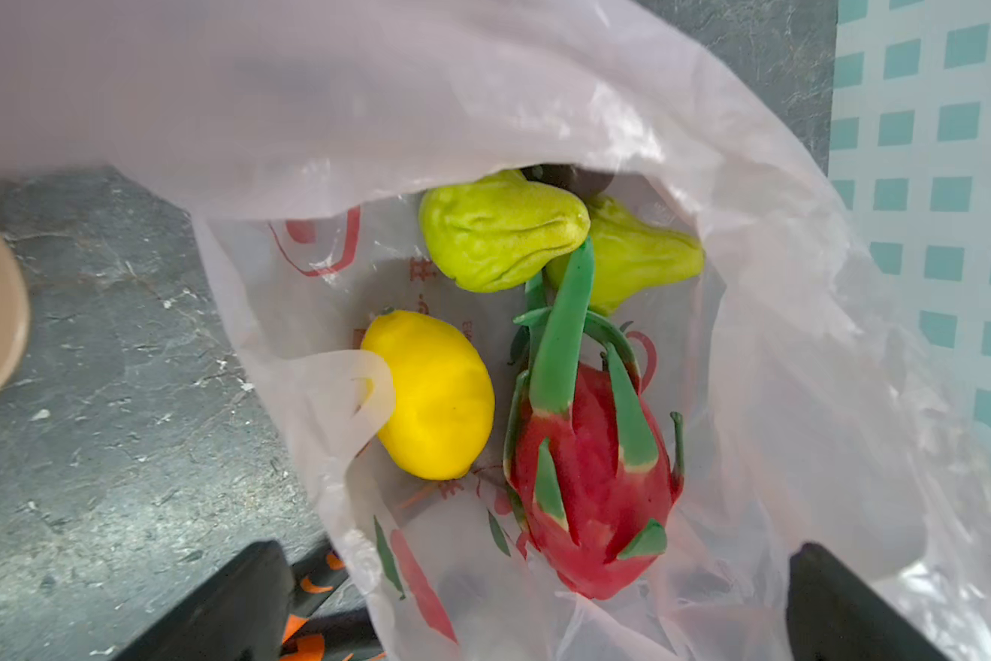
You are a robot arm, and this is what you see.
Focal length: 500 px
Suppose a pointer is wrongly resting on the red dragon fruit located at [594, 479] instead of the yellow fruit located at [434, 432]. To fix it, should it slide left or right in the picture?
left
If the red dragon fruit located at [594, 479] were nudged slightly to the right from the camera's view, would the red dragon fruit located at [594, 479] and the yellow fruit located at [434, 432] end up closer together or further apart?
further apart
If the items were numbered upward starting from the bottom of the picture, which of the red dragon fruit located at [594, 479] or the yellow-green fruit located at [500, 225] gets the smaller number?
the red dragon fruit
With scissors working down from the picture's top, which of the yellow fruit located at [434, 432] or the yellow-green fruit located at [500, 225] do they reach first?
the yellow-green fruit
